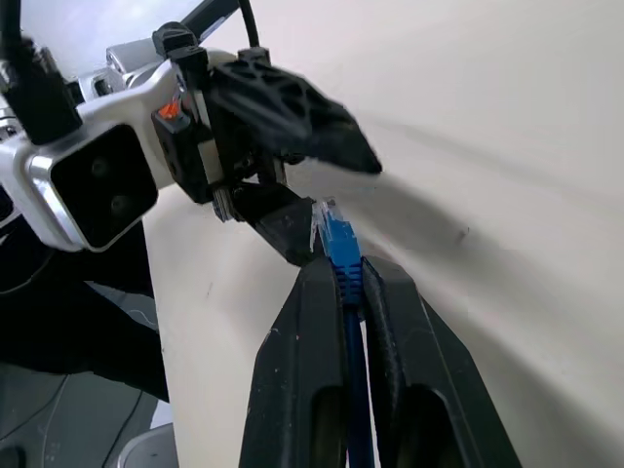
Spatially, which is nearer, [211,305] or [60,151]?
[60,151]

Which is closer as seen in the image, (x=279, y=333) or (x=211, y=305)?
(x=279, y=333)

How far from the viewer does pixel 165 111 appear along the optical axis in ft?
0.504

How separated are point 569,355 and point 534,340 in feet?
0.036

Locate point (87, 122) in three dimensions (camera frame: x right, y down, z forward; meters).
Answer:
(-0.085, -0.043, 0.147)

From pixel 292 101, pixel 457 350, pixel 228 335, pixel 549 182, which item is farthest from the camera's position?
pixel 228 335

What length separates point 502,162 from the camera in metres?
0.180

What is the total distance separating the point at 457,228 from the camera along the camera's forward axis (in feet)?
0.572

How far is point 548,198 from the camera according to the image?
0.520 ft

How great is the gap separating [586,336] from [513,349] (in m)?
0.022

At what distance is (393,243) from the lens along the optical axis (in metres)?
0.190

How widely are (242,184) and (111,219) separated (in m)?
0.059

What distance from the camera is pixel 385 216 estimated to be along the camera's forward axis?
20.2cm

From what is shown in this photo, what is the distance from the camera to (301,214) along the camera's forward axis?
0.527 ft

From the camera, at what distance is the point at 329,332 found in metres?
0.063

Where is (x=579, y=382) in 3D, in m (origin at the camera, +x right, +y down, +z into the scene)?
(0.085, 0.046, 0.118)

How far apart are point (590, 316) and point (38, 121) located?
0.199 metres

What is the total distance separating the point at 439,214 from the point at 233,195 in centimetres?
9.8

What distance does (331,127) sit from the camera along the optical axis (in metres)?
0.109

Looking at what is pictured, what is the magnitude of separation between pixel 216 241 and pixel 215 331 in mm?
74

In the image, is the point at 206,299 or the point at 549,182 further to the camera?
the point at 206,299

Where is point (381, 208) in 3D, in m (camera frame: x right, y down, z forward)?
(0.040, -0.014, 0.207)

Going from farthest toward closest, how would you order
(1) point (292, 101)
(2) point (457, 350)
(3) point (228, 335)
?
1. (3) point (228, 335)
2. (1) point (292, 101)
3. (2) point (457, 350)
